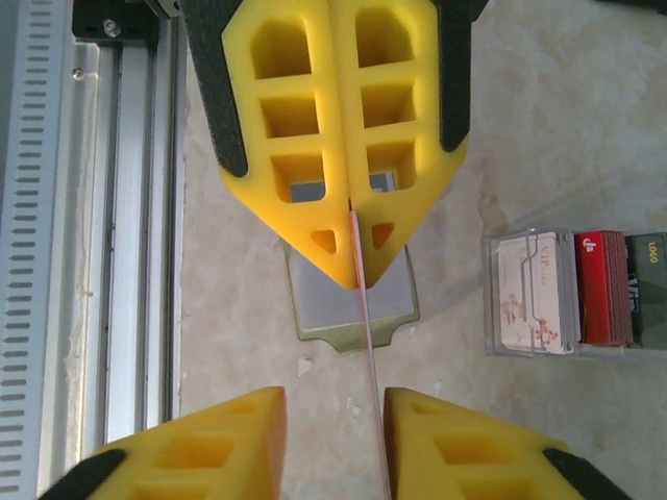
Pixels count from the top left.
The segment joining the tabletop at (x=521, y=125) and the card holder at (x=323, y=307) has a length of two hundred fifty-eight millimetres.
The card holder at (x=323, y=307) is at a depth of three hundred forty-two millimetres.
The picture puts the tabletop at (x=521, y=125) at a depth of three hundred ninety-two millimetres.
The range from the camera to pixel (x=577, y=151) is three hundred ninety-four millimetres.
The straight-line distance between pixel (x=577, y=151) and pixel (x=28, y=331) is five hundred eleven millimetres.
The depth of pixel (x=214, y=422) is seventy-three millimetres.
